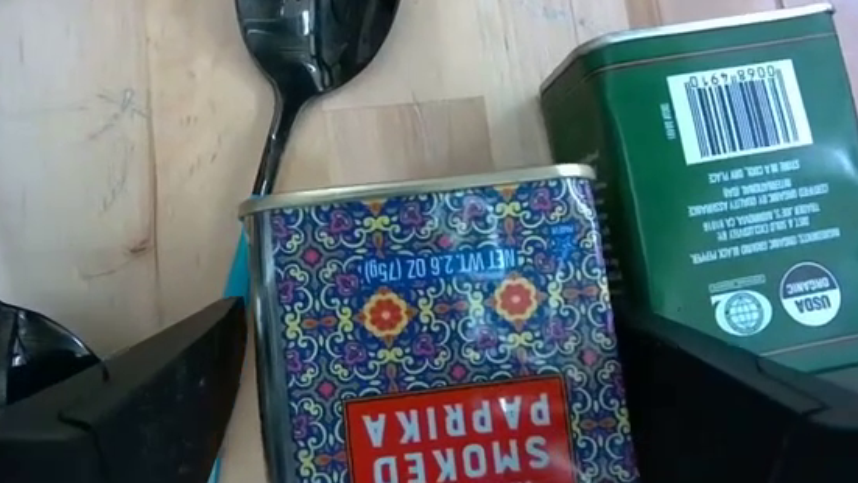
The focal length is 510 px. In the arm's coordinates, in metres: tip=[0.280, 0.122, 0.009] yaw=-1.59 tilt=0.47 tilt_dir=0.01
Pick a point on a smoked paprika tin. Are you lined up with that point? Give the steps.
Smoked paprika tin: at (460, 351)
Where the gripper would land: (425, 328)
Offset right in the image ≈ 0.004 m
Offset up in the image ≈ -0.003 m
Image right, in the arm's axes = (cos(yaw), sin(yaw)) = (cos(-1.59), sin(-1.59)) = (-0.019, -1.000)
Image up, in the arm's axes = (-sin(yaw), cos(yaw)) = (1.000, -0.019)
Move = offset right · image right + offset up · image up = 0.004 · (-0.019, -1.000) + (-0.003) · (1.000, -0.019) = (-0.003, -0.004) m
Target = tip + move = (0.280, 0.122) + (-0.003, -0.004) = (0.277, 0.118) m
Length of the move = √((-0.003)² + (-0.004)²) = 0.005 m
Lined up (within 0.02 m)? 0.005 < 0.02, so yes
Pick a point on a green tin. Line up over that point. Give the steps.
Green tin: at (706, 164)
Where the gripper would land: (425, 328)
Offset right in the image ≈ 0.051 m
Offset up in the image ≈ 0.031 m
Image right, in the arm's axes = (cos(yaw), sin(yaw)) = (cos(-1.59), sin(-1.59)) = (-0.019, -1.000)
Image up, in the arm's axes = (-sin(yaw), cos(yaw)) = (1.000, -0.019)
Move = offset right · image right + offset up · image up = 0.051 · (-0.019, -1.000) + 0.031 · (1.000, -0.019) = (0.030, -0.052) m
Target = tip + move = (0.280, 0.122) + (0.030, -0.052) = (0.310, 0.070) m
Length of the move = √(0.030² + (-0.052)²) = 0.060 m
Lined up before moving (within 0.02 m)? 0.060 ≥ 0.02, so no
